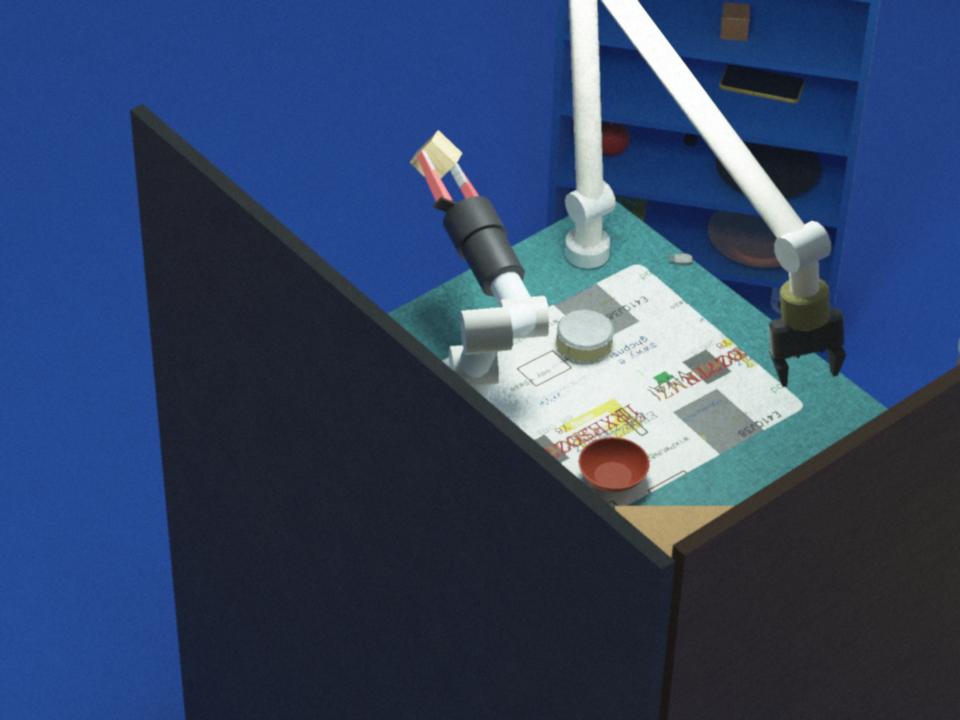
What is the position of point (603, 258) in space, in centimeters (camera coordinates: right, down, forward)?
(19.0, -15.6, 414.0)

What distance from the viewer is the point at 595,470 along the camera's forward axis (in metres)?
3.830

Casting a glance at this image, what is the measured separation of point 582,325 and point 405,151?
6.224ft

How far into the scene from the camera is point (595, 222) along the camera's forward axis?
4.099 metres

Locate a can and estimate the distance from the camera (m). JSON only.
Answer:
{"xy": [584, 336], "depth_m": 3.985}

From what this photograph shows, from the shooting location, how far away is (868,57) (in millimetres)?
4852

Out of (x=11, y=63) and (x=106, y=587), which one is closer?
(x=106, y=587)

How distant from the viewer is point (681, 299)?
13.451 feet

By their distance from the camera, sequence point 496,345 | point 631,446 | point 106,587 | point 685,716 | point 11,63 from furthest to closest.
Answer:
point 11,63 > point 106,587 > point 631,446 > point 496,345 > point 685,716

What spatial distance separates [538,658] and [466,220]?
0.879m

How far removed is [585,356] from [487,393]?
0.232 meters

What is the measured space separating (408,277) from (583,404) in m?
1.649

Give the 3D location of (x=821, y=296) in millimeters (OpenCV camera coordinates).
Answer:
(466, -87, 3672)

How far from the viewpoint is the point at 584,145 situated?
4.008 metres

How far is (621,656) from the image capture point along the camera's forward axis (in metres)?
3.076

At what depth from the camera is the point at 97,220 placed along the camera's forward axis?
222.33 inches

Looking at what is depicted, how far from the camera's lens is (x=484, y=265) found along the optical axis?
3879 mm

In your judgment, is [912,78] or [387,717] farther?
[912,78]
